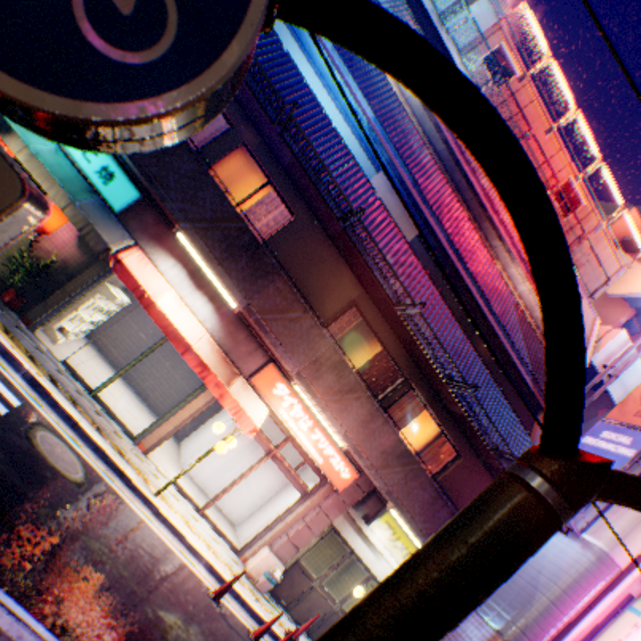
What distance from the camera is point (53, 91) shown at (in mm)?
790

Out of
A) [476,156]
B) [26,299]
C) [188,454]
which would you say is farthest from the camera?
[188,454]

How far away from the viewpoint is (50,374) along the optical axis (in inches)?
427

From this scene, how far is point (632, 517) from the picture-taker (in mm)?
16810

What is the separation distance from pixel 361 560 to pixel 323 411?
4912mm

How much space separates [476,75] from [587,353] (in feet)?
38.8

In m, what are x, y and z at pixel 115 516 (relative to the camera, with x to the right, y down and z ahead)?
(-3.67, 3.52, 8.73)

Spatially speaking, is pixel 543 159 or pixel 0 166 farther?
pixel 543 159

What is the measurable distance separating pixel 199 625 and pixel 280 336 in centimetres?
634

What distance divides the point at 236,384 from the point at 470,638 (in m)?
12.3

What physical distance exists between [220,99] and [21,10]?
294 millimetres

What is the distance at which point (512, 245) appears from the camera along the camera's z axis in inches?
736

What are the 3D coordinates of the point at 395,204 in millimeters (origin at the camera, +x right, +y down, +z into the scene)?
(2305, -3457, 16259)

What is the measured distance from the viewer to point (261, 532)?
44.8ft

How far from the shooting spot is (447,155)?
18.5m

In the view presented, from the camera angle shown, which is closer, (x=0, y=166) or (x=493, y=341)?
(x=0, y=166)

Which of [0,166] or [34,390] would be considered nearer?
[0,166]

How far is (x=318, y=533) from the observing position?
43.9 ft

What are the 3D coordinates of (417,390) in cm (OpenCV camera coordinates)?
(281, 209, 1457)

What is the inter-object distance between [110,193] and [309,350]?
579 cm

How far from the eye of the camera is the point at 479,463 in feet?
49.8

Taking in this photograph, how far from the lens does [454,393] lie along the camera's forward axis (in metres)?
13.4

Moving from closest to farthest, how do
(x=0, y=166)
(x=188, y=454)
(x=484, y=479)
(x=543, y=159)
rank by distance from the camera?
1. (x=0, y=166)
2. (x=484, y=479)
3. (x=188, y=454)
4. (x=543, y=159)
